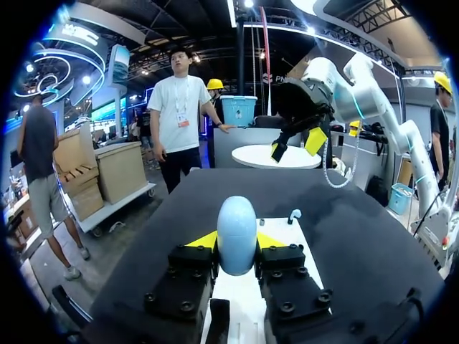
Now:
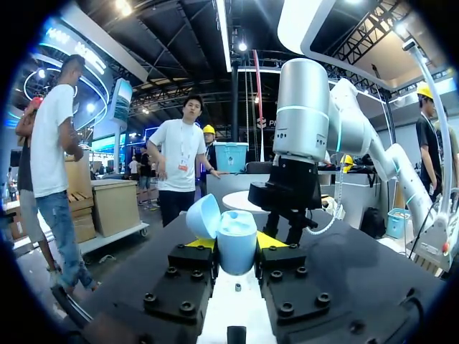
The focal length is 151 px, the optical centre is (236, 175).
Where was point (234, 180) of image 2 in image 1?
[243, 133]
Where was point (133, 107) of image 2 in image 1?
[132, 70]
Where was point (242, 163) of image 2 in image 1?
[251, 117]
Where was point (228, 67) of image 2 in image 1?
[233, 22]
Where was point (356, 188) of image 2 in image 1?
[363, 153]
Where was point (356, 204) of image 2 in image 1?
[362, 169]
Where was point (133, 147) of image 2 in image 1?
[135, 109]
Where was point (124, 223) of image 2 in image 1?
[131, 187]
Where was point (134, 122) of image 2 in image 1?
[134, 84]
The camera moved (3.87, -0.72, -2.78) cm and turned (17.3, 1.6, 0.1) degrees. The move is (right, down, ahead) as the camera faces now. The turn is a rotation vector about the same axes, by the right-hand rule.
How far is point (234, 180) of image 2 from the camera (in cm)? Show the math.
In image 1: (243, 133)
Lens distortion: small
Without the rotation = (243, 133) rotated by (-17.3, -1.6, -0.1) degrees = (239, 180)
Shift in x = 239 − 234 = 5 px, too small to triangulate
Estimated depth ≈ 147.4 cm
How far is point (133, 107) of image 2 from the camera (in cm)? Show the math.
In image 1: (132, 70)
Lens distortion: too large to triangulate
Estimated depth ≈ 488.7 cm
